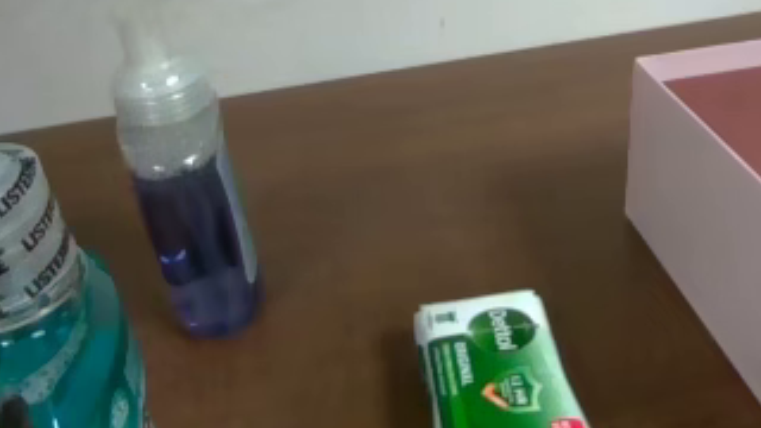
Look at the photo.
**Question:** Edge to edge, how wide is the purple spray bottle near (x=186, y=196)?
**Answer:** Just about 0.042 m.

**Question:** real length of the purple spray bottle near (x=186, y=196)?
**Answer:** Approximately 0.138 m.

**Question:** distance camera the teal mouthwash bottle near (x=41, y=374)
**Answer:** 0.168 m.

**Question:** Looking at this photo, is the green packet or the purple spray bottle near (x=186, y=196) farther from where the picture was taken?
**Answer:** The purple spray bottle is farther.

